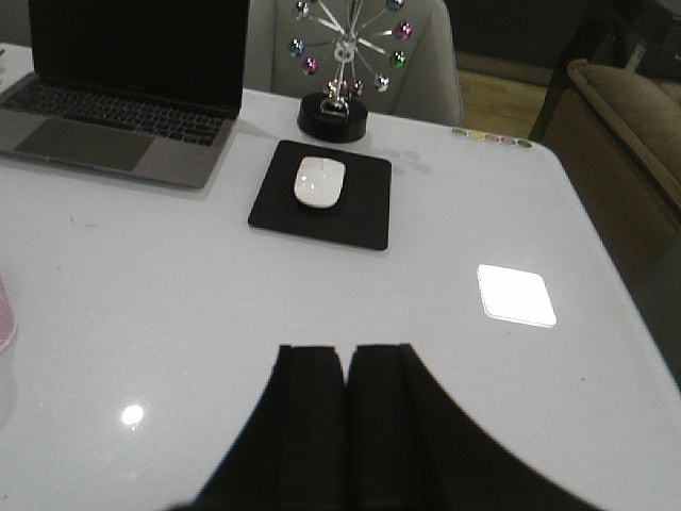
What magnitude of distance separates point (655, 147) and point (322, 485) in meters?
1.362

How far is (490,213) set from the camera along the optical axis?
69.9cm

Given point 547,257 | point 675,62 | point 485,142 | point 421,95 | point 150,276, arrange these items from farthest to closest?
point 675,62 > point 421,95 > point 485,142 > point 547,257 > point 150,276

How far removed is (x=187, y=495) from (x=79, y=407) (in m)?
0.110

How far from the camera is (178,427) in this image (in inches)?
15.67

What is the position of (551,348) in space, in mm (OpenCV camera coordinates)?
(214, 105, 526)

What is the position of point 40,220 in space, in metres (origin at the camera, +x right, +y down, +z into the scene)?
(-0.306, -0.023, 0.546)

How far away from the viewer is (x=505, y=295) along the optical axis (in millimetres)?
577

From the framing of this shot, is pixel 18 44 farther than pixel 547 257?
Yes

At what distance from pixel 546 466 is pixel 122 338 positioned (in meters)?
0.366

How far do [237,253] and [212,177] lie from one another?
0.147 m

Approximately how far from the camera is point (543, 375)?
49.8 centimetres

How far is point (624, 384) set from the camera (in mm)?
505

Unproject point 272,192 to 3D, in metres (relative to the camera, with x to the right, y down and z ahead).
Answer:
(-0.080, -0.064, 0.652)

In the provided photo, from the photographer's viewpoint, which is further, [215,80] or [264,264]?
[215,80]

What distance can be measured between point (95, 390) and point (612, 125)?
53.44 inches

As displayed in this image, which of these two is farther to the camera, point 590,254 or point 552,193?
point 552,193

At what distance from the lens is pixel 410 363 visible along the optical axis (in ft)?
0.342

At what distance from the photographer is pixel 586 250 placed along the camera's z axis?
2.187 ft

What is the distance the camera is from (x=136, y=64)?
0.756m

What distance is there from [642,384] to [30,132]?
0.737 metres

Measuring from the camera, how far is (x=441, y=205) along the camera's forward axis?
27.30 inches

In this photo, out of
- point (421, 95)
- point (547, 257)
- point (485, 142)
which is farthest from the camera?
point (421, 95)
